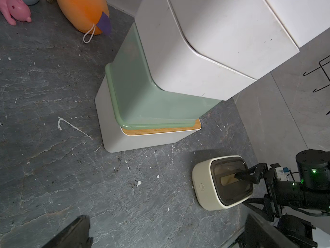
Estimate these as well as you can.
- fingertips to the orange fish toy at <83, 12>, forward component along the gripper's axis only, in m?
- 0.344 m ahead.
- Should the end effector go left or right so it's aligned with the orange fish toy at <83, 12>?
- Confirmed: left.
